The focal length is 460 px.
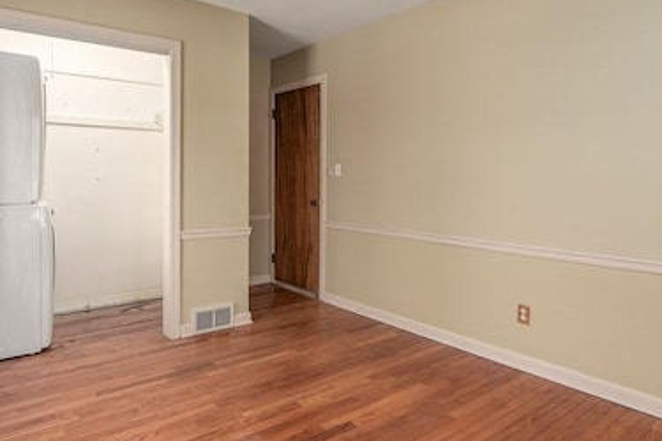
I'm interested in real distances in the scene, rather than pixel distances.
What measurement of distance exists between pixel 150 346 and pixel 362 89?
2578mm

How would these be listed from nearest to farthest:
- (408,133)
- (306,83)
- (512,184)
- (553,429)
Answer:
(553,429), (512,184), (408,133), (306,83)

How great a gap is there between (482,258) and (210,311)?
6.34 ft

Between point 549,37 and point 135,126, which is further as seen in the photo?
point 135,126

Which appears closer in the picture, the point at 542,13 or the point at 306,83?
the point at 542,13

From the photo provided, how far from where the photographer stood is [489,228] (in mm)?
3120

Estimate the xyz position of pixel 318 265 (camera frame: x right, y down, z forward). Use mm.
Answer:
(-146, 400, 4395)

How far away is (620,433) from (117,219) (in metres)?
3.64

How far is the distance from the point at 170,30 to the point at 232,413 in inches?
95.9

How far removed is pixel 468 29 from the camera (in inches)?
121

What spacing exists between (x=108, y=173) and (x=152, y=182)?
0.40m

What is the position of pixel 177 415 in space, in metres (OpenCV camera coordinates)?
(-0.76, 0.93, 2.25)

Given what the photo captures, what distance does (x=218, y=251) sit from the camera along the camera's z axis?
3416 mm

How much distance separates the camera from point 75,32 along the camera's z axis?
8.52 ft

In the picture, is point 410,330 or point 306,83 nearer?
point 410,330

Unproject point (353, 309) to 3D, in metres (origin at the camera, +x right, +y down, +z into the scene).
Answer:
(0.17, 0.74, 4.08)

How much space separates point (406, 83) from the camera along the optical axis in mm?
3511

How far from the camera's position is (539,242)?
9.50 feet

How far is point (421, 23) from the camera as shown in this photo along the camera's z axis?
3366mm

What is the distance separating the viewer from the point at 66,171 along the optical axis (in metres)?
3.53

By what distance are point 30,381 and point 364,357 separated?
6.46 feet

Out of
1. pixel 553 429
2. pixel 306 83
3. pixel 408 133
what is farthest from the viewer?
pixel 306 83

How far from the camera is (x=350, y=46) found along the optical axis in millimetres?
3905
